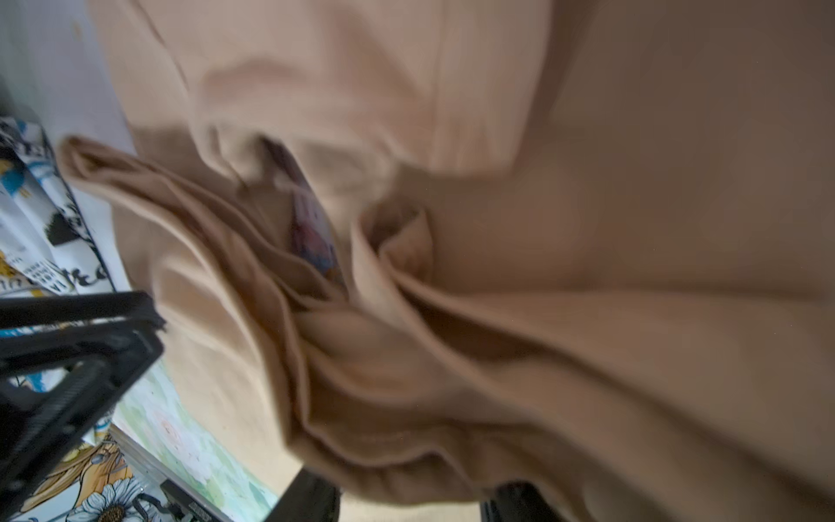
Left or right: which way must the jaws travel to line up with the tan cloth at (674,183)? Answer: I'd say right.
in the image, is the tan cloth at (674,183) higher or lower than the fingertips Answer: The tan cloth at (674,183) is higher in the image.
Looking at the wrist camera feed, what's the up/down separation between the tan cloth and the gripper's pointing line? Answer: Just 7.8 centimetres up.
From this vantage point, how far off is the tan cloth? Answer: Close to 5.2 centimetres.
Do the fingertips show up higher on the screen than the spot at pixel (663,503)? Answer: Yes.
